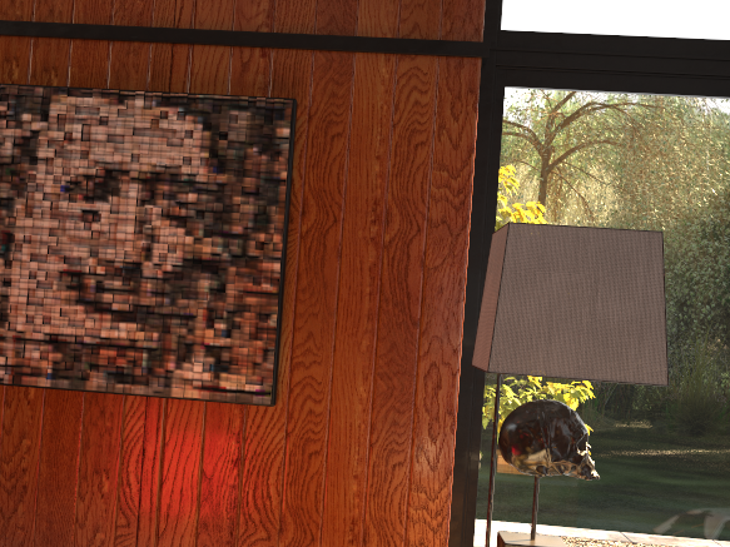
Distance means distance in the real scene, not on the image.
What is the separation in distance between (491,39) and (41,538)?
1944mm

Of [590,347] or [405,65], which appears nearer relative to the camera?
[590,347]

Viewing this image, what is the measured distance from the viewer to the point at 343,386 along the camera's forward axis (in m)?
3.16

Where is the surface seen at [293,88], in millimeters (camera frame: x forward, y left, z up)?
(3192, 206, 531)

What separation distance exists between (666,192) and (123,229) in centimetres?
155

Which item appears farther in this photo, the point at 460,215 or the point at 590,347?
the point at 460,215

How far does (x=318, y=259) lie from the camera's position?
3171mm

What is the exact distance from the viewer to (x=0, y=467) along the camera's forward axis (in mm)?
3151

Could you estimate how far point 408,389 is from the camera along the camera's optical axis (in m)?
3.15

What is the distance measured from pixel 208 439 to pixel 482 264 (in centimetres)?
93

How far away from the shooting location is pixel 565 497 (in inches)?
127

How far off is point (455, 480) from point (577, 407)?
406mm

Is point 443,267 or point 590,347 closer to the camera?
point 590,347

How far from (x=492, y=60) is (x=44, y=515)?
1847 mm

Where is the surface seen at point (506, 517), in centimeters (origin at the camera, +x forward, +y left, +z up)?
(322, -40, -70)

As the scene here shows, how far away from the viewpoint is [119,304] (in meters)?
3.11

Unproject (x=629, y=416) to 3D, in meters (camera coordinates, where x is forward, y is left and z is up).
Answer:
(3.23, -0.75, -0.41)

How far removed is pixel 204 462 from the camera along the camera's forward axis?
10.3 feet

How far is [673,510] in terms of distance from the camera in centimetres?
322

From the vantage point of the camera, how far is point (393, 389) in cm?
316

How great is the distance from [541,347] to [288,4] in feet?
5.19
